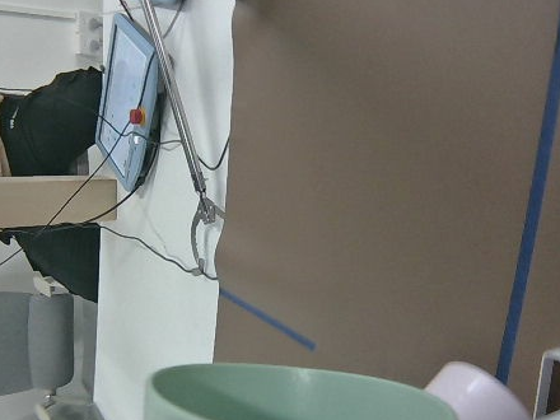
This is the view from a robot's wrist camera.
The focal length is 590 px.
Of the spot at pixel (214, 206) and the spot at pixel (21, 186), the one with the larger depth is the spot at pixel (21, 186).
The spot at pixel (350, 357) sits 552 mm from the camera.
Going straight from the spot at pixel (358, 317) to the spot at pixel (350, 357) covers 37 mm.
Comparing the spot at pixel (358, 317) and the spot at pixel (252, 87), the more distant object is the spot at pixel (252, 87).
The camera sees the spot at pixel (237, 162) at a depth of 765 mm.
